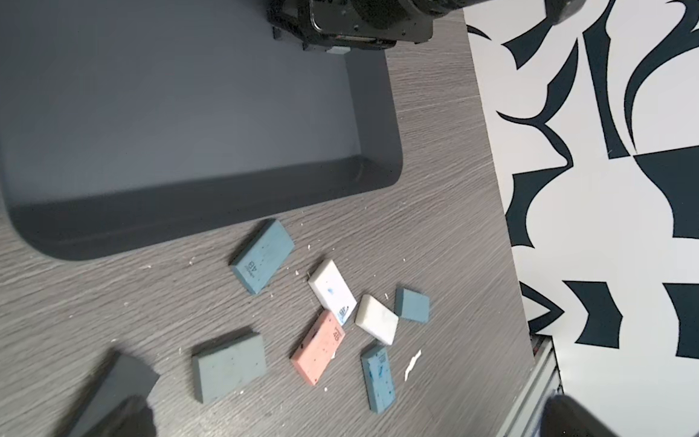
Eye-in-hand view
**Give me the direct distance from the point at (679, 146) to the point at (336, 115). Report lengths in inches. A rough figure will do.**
approximately 18 inches

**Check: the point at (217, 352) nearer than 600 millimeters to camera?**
yes

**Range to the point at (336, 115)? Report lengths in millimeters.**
approximately 351 millimeters

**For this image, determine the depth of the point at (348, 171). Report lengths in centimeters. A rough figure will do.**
approximately 35 centimeters

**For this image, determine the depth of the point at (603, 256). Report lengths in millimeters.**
approximately 611 millimeters

